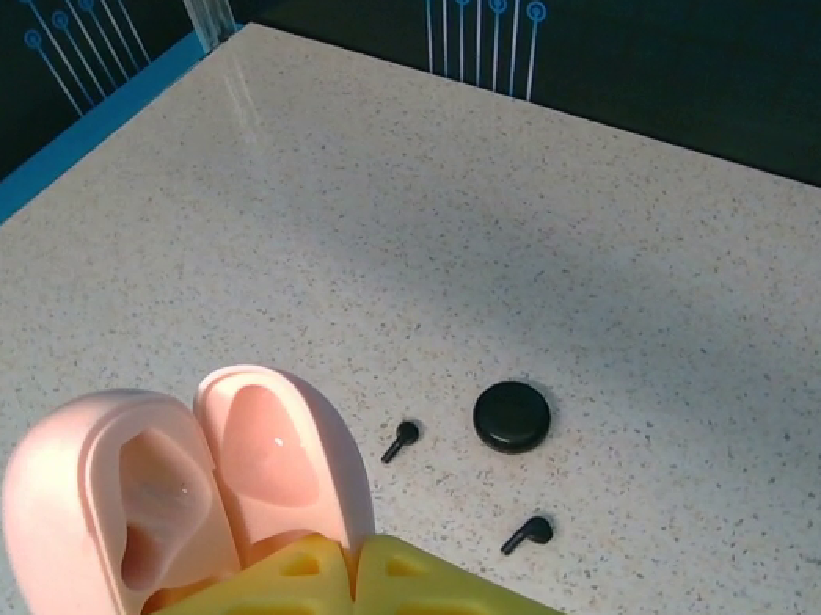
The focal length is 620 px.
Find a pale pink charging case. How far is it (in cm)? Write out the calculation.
Position in the image: (140, 499)
Edges: (12, 567), (341, 417)
Span in pixels = √((341 − 12)² + (567 − 417)²) = 362 px
Real span ≈ 4.8 cm
Distance = focal length × real span ÷ span in pixels = 620 × 4.8 ÷ 362 = 8.2 cm
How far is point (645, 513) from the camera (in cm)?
36.4
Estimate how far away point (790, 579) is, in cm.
33.2
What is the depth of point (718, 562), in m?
0.343
